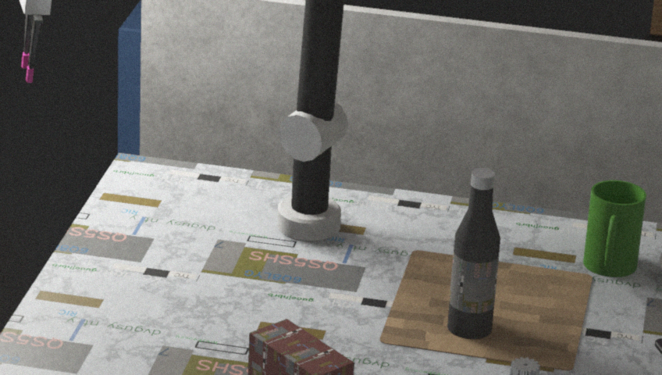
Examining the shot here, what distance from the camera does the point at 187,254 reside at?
3076 millimetres

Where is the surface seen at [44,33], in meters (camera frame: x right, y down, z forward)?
(-0.703, -0.379, 5.381)

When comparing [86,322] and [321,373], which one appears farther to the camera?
[86,322]

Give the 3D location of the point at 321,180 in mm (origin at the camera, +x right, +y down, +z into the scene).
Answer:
(-14, -9, 3105)

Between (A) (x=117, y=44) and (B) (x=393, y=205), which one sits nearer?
(B) (x=393, y=205)

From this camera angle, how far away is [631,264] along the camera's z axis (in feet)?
10.10

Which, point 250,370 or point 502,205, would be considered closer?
point 250,370

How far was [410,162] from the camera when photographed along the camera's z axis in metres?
3.45

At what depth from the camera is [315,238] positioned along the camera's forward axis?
3.12 m

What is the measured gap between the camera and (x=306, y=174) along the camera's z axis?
10.160 ft

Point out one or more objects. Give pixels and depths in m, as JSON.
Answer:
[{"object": "bottle", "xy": [475, 262], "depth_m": 2.849}]

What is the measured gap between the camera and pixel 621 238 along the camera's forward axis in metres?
3.05

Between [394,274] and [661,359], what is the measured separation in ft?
1.31

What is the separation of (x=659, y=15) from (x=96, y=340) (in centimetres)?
297.8

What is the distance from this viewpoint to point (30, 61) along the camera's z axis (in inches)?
129.34

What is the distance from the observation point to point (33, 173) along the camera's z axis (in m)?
4.69

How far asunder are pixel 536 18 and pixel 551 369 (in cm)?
287.2

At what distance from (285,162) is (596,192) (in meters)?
0.61
